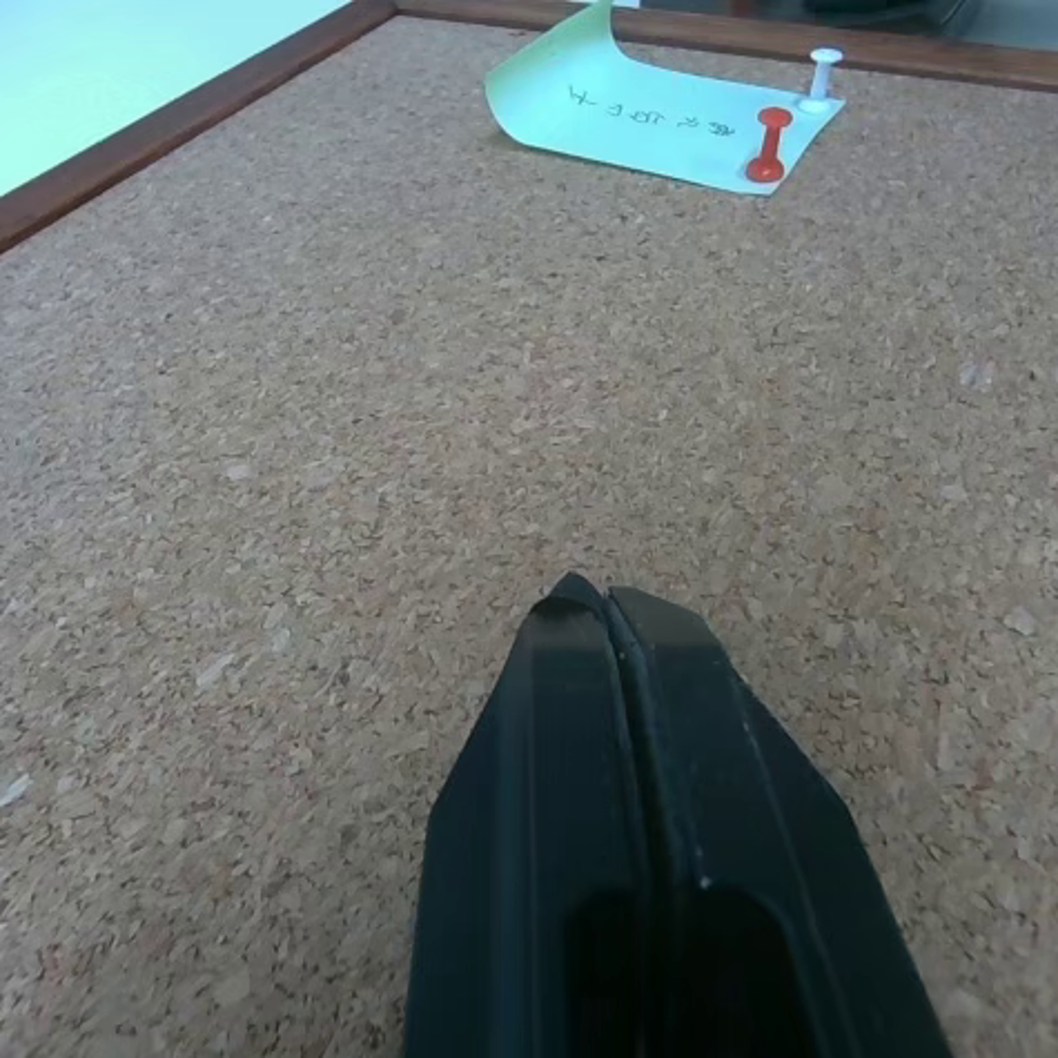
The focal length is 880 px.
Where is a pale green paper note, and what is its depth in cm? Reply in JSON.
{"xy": [655, 125], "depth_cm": 19.8}
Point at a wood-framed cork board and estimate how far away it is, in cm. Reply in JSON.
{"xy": [261, 515], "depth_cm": 12.8}
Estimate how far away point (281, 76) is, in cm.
23.8
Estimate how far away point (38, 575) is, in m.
0.12
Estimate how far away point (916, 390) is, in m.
0.13
